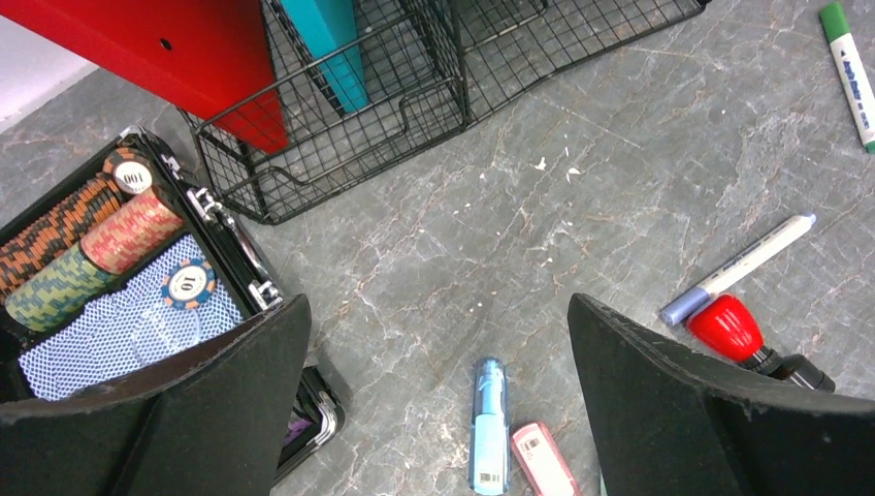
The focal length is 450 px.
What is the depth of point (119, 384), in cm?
7.9
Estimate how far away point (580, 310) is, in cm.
13.6
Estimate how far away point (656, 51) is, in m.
0.358
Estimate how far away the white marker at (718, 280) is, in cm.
31.1
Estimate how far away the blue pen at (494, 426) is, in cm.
29.2
